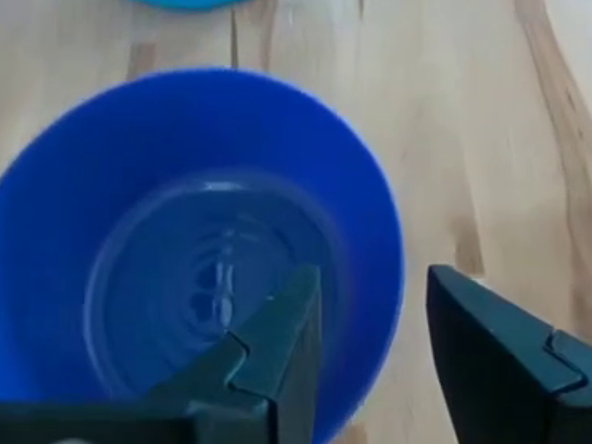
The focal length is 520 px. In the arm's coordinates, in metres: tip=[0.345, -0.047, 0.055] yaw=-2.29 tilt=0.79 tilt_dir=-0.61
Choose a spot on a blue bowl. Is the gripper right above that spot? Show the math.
Blue bowl: pixel (202, 158)
Spot straight below the gripper: (390, 345)
Error right in the picture ≈ -0.062 m
Error up in the picture ≈ 0.060 m
Picture right, in the arm's axes = (cos(yaw), sin(yaw)) = (cos(-2.29), sin(-2.29)) = (-0.659, -0.752)
Picture up, in the arm's axes = (-sin(yaw), cos(yaw)) = (0.752, -0.659)
Move = error right × picture right + error up × picture up = -0.062 × (-0.659, -0.752) + 0.060 × (0.752, -0.659) = (0.086, 0.007) m
Target = tip + move = (0.345, -0.047) + (0.086, 0.007) = (0.431, -0.040) m
Length of the move = √(0.086² + 0.007²) = 0.086 m
Lined up (within 0.02 m)? 0.086 ≥ 0.02, so no
